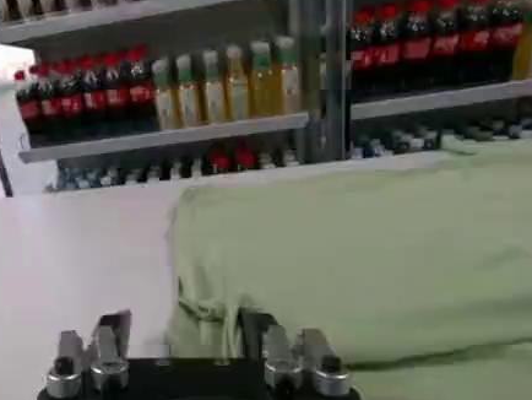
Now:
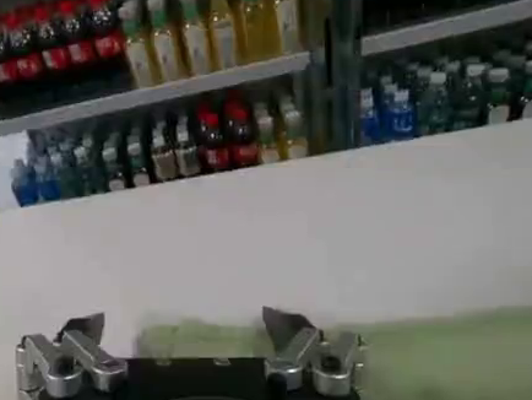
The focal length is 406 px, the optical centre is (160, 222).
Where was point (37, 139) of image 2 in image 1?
[66, 170]
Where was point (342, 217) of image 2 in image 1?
[312, 197]
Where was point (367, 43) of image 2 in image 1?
[355, 110]
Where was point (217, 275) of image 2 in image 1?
[227, 222]
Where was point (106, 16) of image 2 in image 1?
[141, 70]
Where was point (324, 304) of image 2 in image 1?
[293, 233]
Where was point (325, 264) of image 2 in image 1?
[297, 217]
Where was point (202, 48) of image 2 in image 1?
[219, 102]
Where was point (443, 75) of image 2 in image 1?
[421, 141]
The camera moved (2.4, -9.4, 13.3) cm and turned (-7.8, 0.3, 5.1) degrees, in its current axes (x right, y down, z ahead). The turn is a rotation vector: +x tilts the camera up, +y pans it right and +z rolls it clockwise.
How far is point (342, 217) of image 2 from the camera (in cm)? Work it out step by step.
Same point in image 1: (312, 197)
Lens distortion: small
Corrected for the turn = (312, 197) rotated by (7.8, -0.3, -5.1) degrees = (307, 127)
Disparity in y = 127 − 217 = -90 px
Pixels from centre = 127 − 222 = -95 px
Depth = (focal length × move down − pixels from centre × move ahead) ÷ disparity = (406 × (-9.4) − (-95) × 13.3) ÷ (-90) = (-3816.4 − (-1263.5)) ÷ (-90) = -2552.9 ÷ (-90) = 28.4 cm
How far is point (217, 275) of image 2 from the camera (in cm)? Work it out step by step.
Same point in image 1: (227, 222)
Lens distortion: small
Corrected for the turn = (227, 222) rotated by (7.8, -0.3, -5.1) degrees = (223, 161)
Disparity in y = 161 − 275 = -114 px
Pixels from centre = 161 − 222 = -61 px
Depth = (focal length × move down − pixels from centre × move ahead) ÷ disparity = (406 × (-9.4) − (-61) × 13.3) ÷ (-114) = (-3816.4 − (-811.3)) ÷ (-114) = -3005.1 ÷ (-114) = 26.4 cm
